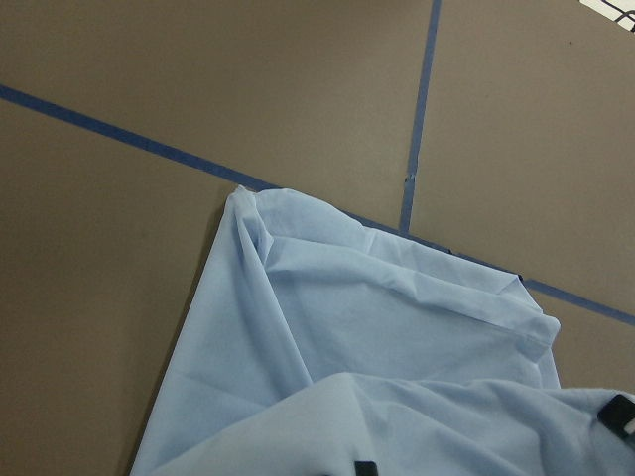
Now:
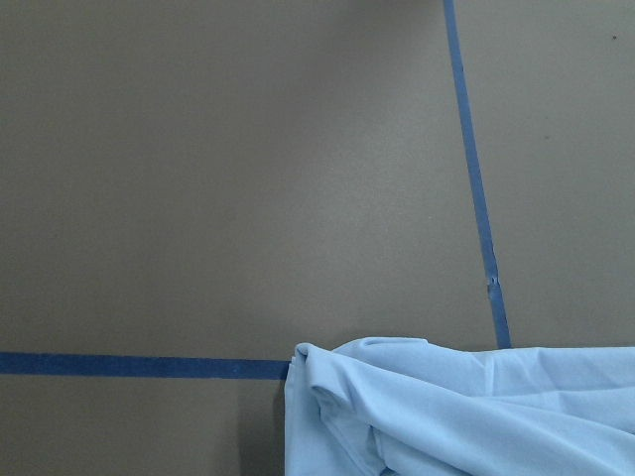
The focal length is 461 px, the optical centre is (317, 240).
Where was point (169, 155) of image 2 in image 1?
[204, 25]
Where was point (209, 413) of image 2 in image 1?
[191, 187]
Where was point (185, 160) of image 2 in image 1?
[214, 31]
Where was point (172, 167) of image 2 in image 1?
[204, 33]
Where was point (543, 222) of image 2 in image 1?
[461, 151]
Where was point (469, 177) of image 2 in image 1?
[416, 105]
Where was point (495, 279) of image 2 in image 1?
[413, 175]
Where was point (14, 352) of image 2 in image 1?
[77, 112]
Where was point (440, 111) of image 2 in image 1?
[408, 55]
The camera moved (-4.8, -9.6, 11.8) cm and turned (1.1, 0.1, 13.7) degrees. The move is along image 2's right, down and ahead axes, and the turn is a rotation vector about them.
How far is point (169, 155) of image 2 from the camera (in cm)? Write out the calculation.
In image 1: (204, 25)
Lens distortion: small
Corrected for the turn = (204, 25) rotated by (-1.1, -0.1, -13.7) degrees = (158, 68)
Shift in y = 68 - 155 = -87 px
Pixels from centre = 68 - 240 = -172 px
Depth = (focal length · move down - pixels from centre · move ahead) / shift = (461 · (-9.6) - (-172) · 11.8) / (-87) = (-4425.6 - (-2029.6)) / (-87) = -2396 / (-87) = 27.5 cm
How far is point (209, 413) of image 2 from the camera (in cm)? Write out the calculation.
In image 1: (191, 187)
Lens distortion: small
Corrected for the turn = (191, 187) rotated by (-1.1, -0.1, -13.7) degrees = (182, 227)
Shift in y = 227 - 413 = -186 px
Pixels from centre = 227 - 240 = -13 px
Depth = (focal length · move down - pixels from centre · move ahead) / shift = (461 · (-9.6) - (-13) · 11.8) / (-186) = (-4425.6 - (-153.4)) / (-186) = -4272.2 / (-186) = 23.0 cm
